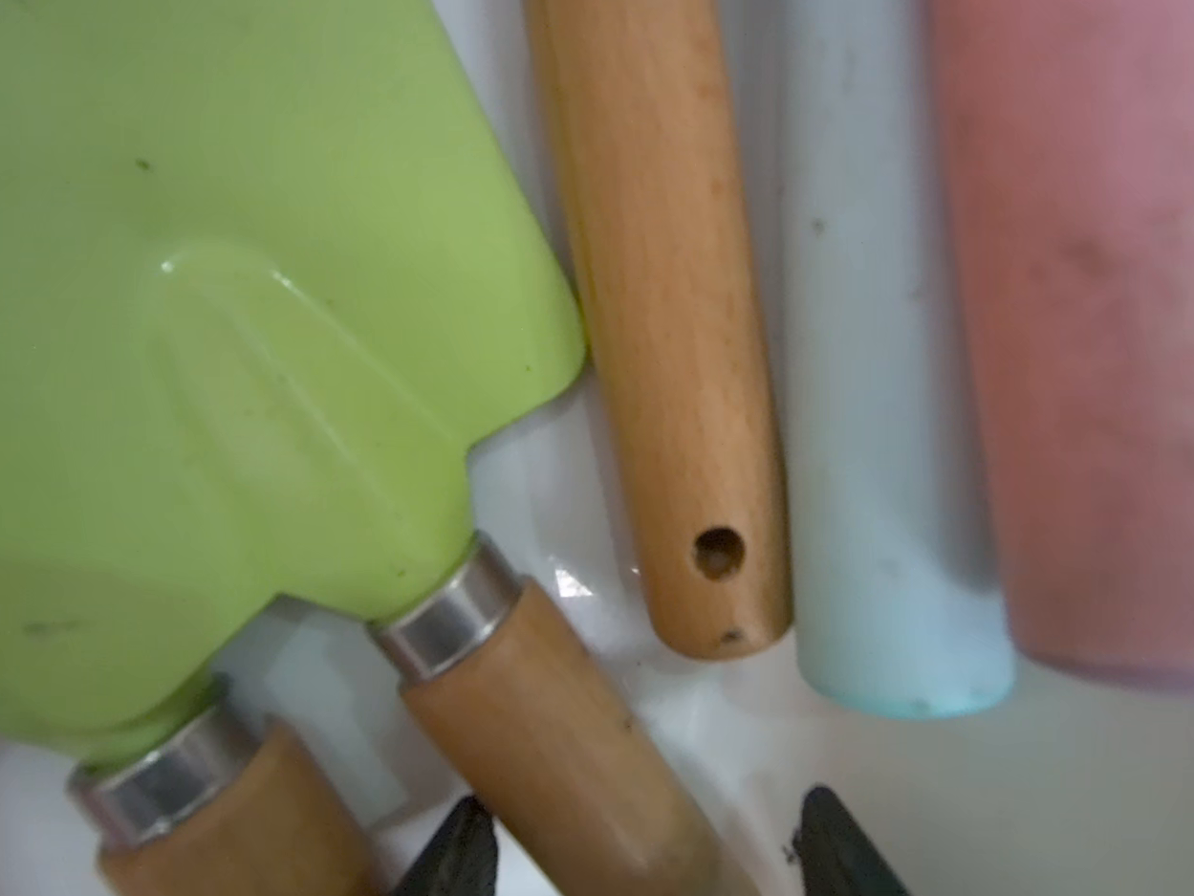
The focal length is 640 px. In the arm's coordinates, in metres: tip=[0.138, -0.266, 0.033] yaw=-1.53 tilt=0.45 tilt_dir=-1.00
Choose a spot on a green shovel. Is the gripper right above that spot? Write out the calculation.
Green shovel: at (588, 764)
Where the gripper would land: (647, 820)
Error right in the image: about -0.009 m
Error up in the image: about 0.014 m
Image right, in the arm's axes = (cos(yaw), sin(yaw)) = (cos(-1.53), sin(-1.53)) = (0.041, -0.999)
Image up, in the arm's axes = (-sin(yaw), cos(yaw)) = (0.999, 0.041)
Move = error right * image right + error up * image up = -0.009 * (0.041, -0.999) + 0.014 * (0.999, 0.041) = (0.014, 0.010) m
Goal = tip + move = (0.138, -0.266) + (0.014, 0.010) = (0.152, -0.256) m
Length of the move = sqrt(0.014^2 + 0.010^2) = 0.017 m
Lined up (within 0.02 m)? 0.017 < 0.02, so yes
